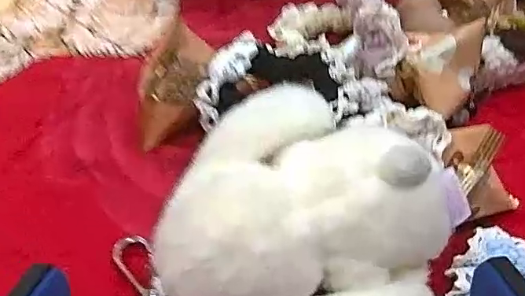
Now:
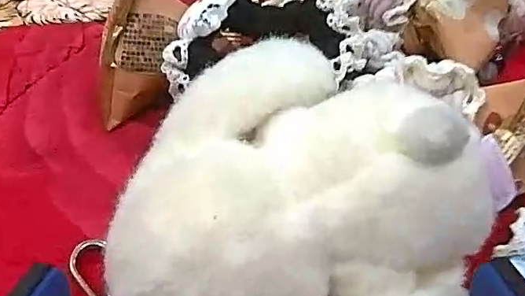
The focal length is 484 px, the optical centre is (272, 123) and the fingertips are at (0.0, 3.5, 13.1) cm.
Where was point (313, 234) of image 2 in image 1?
[312, 235]
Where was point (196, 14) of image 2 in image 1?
[225, 61]
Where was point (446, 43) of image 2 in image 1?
[425, 92]
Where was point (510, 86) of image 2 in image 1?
[472, 130]
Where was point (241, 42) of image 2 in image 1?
[258, 84]
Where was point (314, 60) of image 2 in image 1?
[318, 104]
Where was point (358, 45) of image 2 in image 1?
[353, 92]
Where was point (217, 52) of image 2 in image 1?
[240, 92]
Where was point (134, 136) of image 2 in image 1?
[168, 157]
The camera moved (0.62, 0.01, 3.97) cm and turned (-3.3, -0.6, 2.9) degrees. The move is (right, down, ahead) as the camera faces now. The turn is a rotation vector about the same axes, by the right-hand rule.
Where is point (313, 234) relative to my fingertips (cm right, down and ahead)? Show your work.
In image 1: (312, 235)
Lens distortion: small
Corrected for the turn = (312, 235) rotated by (3.3, 0.6, -2.9) degrees = (321, 204)
Parallax in y = 204 - 234 = -30 px
Pixels from centre = 204 - 123 = 81 px
Depth = (focal length · move down - pixels from centre · move ahead) / parallax = (484 · 0.01 - 81 · 3.97) / (-30) = (4.84 - 321.57) / (-30) = -316.73 / (-30) = 10.6 cm
Right of the camera = (x - centre x) · depth / focal length = (313 - 272) · 10.6 / 484 = 0.9 cm
Down from the camera = (y - centre y) · depth / focal length = (234 - 123) · 10.6 / 484 = 2.4 cm
Offset = (right, down, depth) - fingertips = (0.9, 2.4, 10.6) - (0.0, 3.5, 13.1) = (0.9, -1.1, -2.5) cm
Between the fingers? maybe
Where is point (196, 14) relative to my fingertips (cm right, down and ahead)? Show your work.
In image 1: (225, 61)
Lens distortion: small
Corrected for the turn = (225, 61) rotated by (3.3, 0.6, -2.9) degrees = (226, 35)
Parallax in x = 226 - 196 = 30 px
Pixels from centre = 226 - 272 = -46 px
Depth = (focal length · move right - pixels from centre · move ahead) / parallax = (484 · 0.62 - (-46) · 3.97) / 30 = (300.08 - (-182.62)) / 30 = 482.7 / 30 = 16.1 cm
Right of the camera = (x - centre x) · depth / focal length = (196 - 272) · 16.1 / 484 = -2.5 cm
Down from the camera = (y - centre y) · depth / focal length = (14 - 123) · 16.1 / 484 = -3.6 cm
Offset = (right, down, depth) - fingertips = (-2.5, -3.6, 16.1) - (0.0, 3.5, 13.1) = (-2.5, -7.1, 3.0) cm
Between the fingers? no
